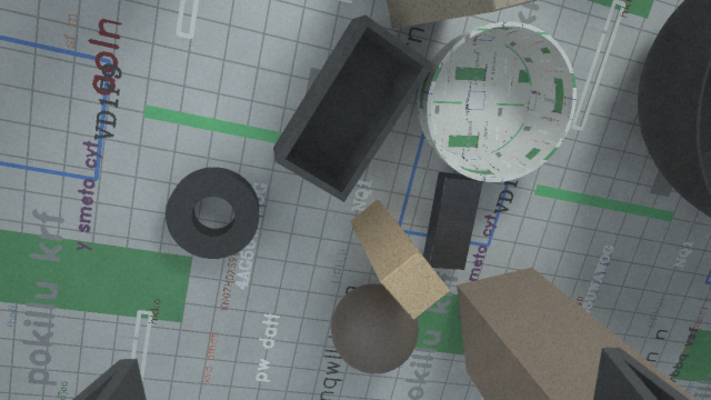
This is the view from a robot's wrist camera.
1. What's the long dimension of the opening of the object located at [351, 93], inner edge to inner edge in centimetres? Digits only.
10.4
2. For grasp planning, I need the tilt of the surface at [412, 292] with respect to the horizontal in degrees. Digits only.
0
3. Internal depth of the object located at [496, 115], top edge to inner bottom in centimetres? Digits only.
4.9
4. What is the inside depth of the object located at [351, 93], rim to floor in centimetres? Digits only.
4.8
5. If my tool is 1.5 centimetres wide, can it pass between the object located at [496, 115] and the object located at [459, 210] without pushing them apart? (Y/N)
N
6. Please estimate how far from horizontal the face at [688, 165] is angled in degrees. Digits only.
88
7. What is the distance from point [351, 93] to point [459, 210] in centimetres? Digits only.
13.0
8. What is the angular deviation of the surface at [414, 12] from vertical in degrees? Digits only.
0
